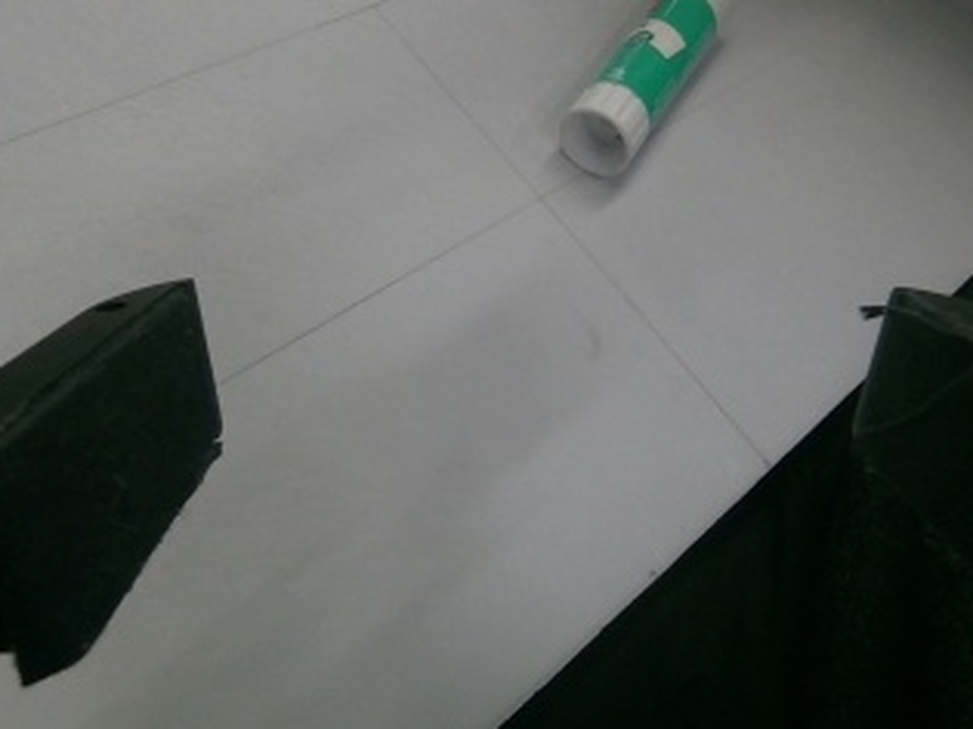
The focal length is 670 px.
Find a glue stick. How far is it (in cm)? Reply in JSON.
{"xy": [637, 78], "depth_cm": 20.8}
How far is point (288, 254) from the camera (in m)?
0.187
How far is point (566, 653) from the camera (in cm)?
16.3
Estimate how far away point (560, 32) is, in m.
0.243
